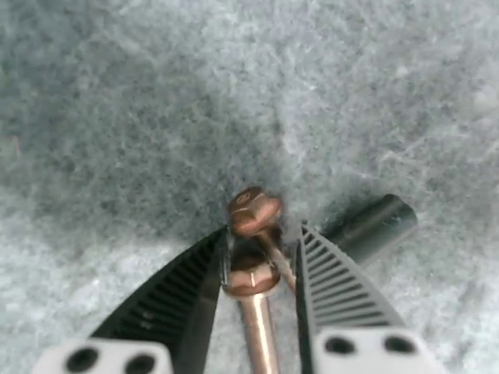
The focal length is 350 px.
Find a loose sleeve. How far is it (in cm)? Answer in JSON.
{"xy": [373, 226], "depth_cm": 13.3}
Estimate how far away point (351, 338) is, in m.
0.08
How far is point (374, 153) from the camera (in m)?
0.13
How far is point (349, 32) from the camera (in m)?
0.12
